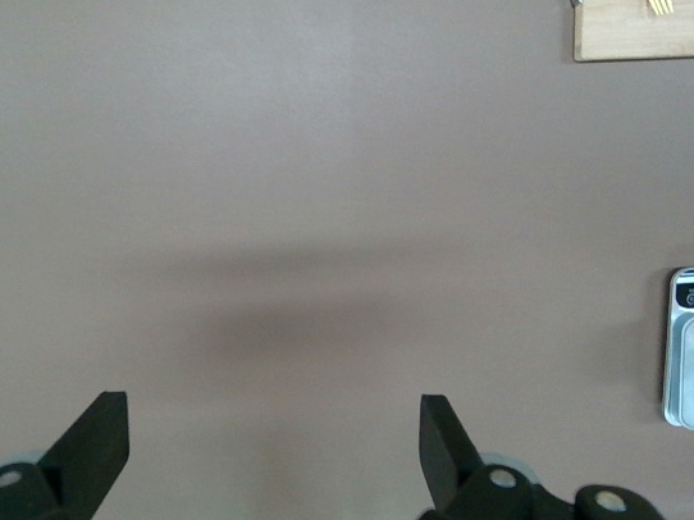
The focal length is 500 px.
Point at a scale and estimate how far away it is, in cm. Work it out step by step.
Location: (690, 347)
Edge pixels: (687, 268), (687, 428)
Size in the image = 428 − 268 = 160 px
True size ≈ 19.9 cm
Depth = focal length × true size / size in the image = 500 × 19.9 / 160 = 62.2 cm
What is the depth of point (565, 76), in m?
0.56
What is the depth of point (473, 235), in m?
0.59
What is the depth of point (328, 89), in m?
0.56
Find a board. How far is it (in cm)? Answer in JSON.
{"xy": [610, 21], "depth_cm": 55.2}
